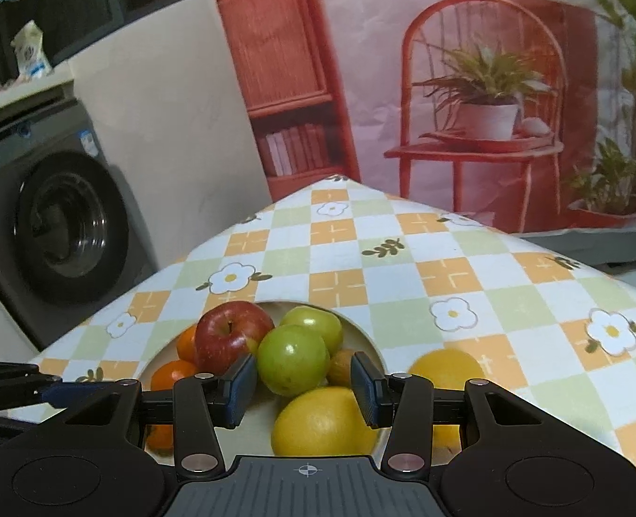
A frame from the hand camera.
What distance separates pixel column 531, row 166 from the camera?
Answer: Roughly 717 mm from the viewpoint.
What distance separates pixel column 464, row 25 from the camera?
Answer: Roughly 558 mm from the viewpoint.
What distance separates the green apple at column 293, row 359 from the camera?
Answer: Roughly 195 mm from the viewpoint.
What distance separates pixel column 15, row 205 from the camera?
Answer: Roughly 663 mm from the viewpoint.
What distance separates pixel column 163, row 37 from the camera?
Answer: Roughly 848 mm from the viewpoint.
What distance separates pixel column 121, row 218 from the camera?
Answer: Roughly 1075 mm from the viewpoint.
